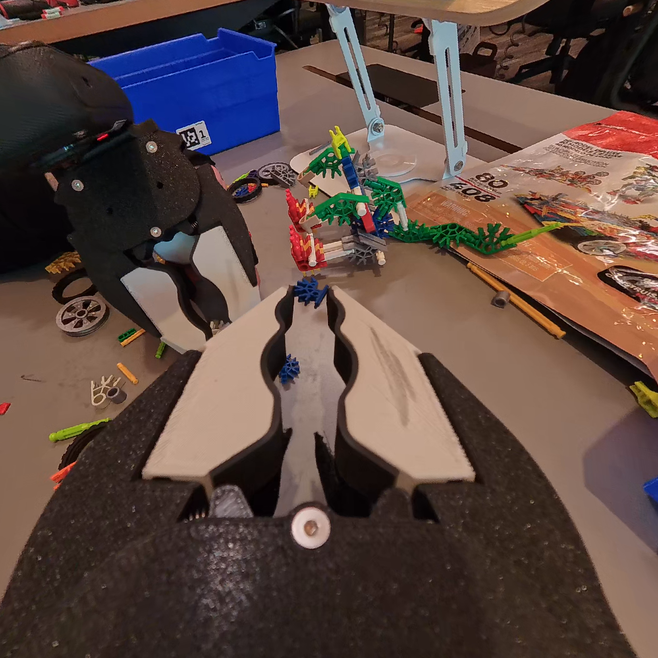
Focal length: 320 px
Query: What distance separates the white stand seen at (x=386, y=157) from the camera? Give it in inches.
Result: 15.1
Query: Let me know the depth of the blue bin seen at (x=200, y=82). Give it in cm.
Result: 38.7
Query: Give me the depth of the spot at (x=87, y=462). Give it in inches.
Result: 2.5
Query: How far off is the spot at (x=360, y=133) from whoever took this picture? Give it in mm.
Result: 446
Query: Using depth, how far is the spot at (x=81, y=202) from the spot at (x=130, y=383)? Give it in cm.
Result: 12.7
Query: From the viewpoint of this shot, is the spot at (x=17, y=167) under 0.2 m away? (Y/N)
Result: Y
